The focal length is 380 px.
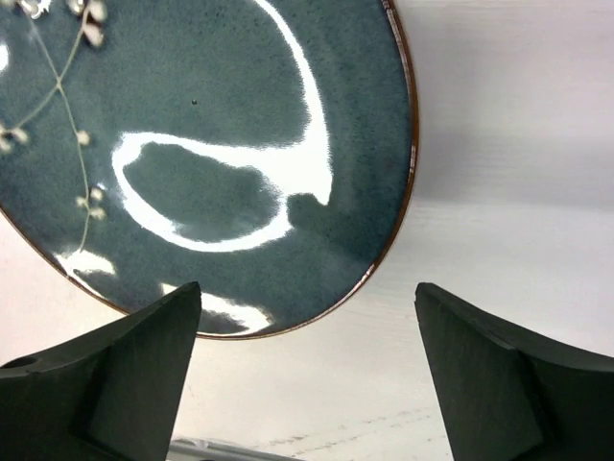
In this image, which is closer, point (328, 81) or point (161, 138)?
point (328, 81)

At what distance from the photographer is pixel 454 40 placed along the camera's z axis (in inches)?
6.26

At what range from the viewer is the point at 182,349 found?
0.419ft

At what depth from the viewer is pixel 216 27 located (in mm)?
149

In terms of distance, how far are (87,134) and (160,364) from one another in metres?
0.131

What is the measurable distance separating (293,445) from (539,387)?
30.0 cm

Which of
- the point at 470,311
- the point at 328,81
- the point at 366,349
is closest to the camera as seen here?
the point at 470,311

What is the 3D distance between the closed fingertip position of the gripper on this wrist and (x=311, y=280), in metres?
0.031

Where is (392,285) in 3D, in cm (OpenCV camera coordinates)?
(4.8, 3.1, 22.4)

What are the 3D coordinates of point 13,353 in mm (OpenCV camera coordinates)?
(-273, 111, 343)

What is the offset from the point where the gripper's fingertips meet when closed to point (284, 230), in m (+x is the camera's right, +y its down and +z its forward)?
(-0.011, -0.024, 0.033)

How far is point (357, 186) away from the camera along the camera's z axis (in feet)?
0.502

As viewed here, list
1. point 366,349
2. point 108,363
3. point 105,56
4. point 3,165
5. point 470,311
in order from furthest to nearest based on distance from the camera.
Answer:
point 366,349 → point 3,165 → point 105,56 → point 470,311 → point 108,363

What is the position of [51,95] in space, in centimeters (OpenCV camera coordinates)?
(-12.2, -6.4, 17.4)

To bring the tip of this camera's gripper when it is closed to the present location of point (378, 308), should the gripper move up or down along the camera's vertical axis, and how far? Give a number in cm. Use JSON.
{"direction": "down", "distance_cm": 2.4}

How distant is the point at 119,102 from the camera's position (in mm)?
174

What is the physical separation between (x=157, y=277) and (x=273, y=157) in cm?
9.7

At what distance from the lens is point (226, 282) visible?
0.199m

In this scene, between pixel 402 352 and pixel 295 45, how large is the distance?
0.194m

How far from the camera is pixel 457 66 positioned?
0.536ft

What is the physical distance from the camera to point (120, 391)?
0.087 metres

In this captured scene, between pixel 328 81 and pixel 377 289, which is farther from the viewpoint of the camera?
pixel 377 289

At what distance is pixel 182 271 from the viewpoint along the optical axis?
203 mm

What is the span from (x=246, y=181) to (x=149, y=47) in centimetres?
6.9

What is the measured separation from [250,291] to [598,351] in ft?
0.663

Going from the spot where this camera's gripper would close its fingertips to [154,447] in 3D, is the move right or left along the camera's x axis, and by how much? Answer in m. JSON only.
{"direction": "left", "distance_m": 0.042}

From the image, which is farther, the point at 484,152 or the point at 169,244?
the point at 169,244
